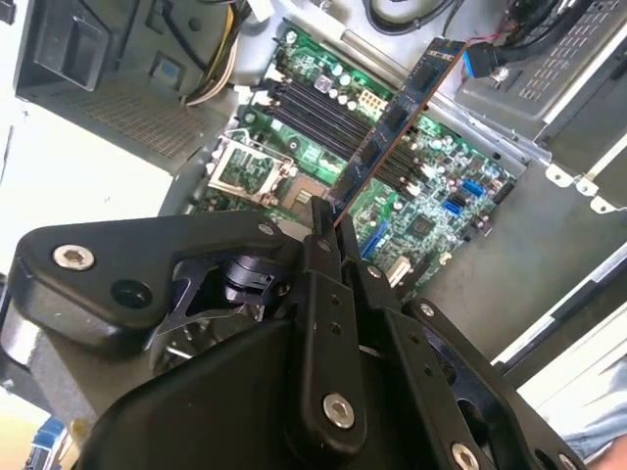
Tell me how far it is between the green motherboard at (x=421, y=196) and the ram at (x=392, y=122). Give it in mm. Leave out the unit.
235
Tell which is farther away: the green motherboard at (x=421, y=196) or point (x=539, y=150).
green motherboard at (x=421, y=196)
Which one is deeper in the image, the ram at (x=392, y=122) or point (x=591, y=305)?
point (x=591, y=305)
Point (x=423, y=415) or point (x=592, y=238): which one is farther away from the camera?
point (x=592, y=238)
